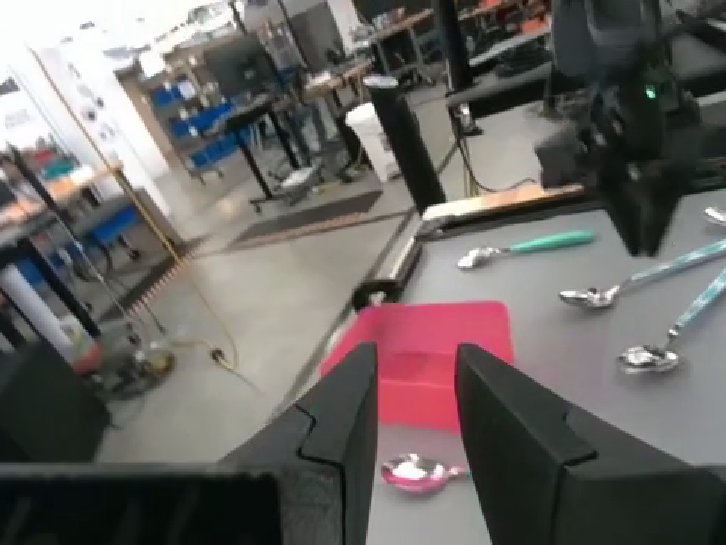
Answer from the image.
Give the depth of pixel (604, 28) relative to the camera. Looks like 0.33 meters.
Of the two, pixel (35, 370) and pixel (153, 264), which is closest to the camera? Pixel (35, 370) sits closer.
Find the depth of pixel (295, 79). 5.09 meters or so.
